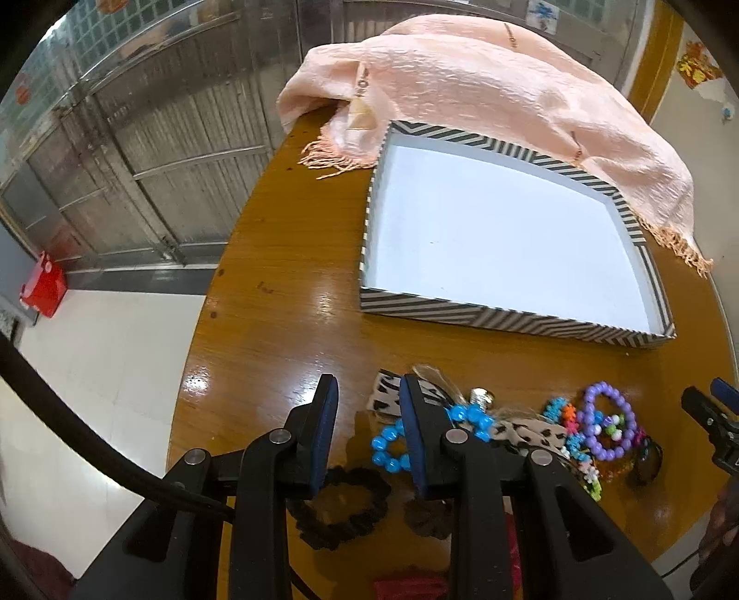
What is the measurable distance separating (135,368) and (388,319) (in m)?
1.369

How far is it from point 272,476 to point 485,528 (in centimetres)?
5.2

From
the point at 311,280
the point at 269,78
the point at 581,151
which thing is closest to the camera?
the point at 311,280

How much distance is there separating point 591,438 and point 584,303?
12.8cm

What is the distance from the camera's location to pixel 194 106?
0.527 m

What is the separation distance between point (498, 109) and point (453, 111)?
0.207 ft

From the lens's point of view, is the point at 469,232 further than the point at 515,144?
No

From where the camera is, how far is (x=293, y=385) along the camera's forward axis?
184mm

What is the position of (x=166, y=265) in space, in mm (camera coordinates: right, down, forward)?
(-1085, -238, 1220)

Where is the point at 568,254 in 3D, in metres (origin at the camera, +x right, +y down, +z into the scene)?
(0.206, -0.058, 0.237)

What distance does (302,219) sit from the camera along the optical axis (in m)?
0.251

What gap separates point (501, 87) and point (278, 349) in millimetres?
392

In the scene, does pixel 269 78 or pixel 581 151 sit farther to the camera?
pixel 269 78

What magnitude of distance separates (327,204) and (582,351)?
273 mm

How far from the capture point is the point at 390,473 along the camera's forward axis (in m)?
0.157

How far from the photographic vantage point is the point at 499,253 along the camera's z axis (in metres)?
0.231

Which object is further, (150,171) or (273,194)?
(150,171)

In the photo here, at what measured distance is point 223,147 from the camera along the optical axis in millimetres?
672

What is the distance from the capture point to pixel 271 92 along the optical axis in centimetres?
52.7

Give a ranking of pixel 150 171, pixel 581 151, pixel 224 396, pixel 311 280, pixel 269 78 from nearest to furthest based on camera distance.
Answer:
pixel 224 396
pixel 311 280
pixel 581 151
pixel 269 78
pixel 150 171

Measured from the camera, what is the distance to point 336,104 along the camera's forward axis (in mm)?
374

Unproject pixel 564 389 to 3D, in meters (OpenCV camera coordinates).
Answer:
(0.154, 0.063, 0.180)

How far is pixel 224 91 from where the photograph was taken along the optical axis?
50.4cm
